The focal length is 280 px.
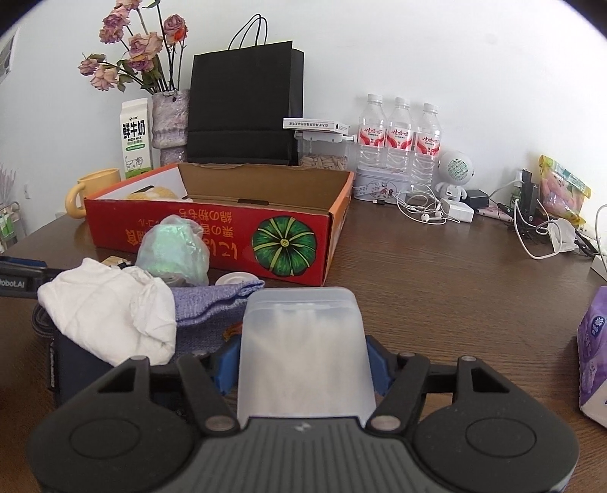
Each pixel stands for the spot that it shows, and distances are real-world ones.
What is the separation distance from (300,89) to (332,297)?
0.56m

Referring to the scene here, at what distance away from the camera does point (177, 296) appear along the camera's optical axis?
0.17 m

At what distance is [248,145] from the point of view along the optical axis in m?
0.55

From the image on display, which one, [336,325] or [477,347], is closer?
[336,325]

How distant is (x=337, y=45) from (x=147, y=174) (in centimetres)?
50.1

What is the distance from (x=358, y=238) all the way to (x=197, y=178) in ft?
1.03

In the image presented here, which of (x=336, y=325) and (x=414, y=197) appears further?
(x=414, y=197)

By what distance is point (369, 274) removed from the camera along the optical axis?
28.7 centimetres

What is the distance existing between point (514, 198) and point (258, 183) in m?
0.59

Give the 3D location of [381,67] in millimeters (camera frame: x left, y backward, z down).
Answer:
(-176, -496, -465)

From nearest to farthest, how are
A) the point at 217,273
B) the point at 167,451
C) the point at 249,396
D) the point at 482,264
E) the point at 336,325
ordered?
the point at 167,451 → the point at 249,396 → the point at 336,325 → the point at 217,273 → the point at 482,264

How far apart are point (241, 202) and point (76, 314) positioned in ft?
1.22

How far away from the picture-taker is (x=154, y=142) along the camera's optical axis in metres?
0.57

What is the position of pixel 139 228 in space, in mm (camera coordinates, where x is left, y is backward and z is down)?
(183, -274, -51)

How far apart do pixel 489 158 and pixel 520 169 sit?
9.7cm

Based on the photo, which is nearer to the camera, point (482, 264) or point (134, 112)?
point (482, 264)

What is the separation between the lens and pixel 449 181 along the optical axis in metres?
0.54

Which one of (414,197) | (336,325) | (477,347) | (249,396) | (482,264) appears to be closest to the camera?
(249,396)

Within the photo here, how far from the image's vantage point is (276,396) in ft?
0.34

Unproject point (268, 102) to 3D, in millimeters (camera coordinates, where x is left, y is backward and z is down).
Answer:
(73, -494, -346)

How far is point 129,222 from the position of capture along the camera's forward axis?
0.27 metres

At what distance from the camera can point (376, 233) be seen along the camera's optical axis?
388mm

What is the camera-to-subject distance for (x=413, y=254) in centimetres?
33.6
